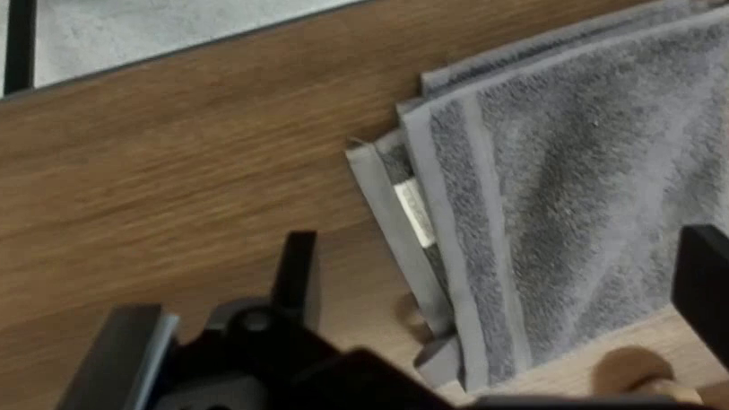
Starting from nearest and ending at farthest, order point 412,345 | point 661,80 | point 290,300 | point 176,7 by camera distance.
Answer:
point 290,300 < point 661,80 < point 412,345 < point 176,7

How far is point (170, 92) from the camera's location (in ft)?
1.01

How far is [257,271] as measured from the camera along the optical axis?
0.35m

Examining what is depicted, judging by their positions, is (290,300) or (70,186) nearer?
(290,300)

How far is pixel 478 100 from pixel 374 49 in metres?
0.06

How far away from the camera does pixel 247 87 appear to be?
31.1 cm

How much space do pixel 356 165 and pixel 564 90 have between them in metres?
0.11

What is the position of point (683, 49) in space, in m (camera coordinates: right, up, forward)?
(0.145, 0.070, 0.290)

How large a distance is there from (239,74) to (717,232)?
221 mm

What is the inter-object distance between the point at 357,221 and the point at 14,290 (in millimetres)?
172

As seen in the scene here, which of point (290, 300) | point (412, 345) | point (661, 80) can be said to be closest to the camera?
point (290, 300)

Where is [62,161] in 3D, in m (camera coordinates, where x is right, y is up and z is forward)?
(-0.141, 0.020, 0.313)

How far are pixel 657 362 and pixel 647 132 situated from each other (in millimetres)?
171

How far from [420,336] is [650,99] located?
0.580ft

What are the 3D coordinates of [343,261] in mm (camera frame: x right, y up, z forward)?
(-11, -30, 352)

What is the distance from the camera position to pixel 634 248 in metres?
0.35

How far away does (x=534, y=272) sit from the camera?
1.127ft

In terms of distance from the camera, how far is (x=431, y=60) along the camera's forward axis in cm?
31.6

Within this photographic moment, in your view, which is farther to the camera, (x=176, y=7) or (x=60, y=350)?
(x=176, y=7)

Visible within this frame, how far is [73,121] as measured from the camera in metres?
0.31

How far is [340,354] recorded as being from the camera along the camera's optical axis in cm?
10.7

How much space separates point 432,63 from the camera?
1.040 feet
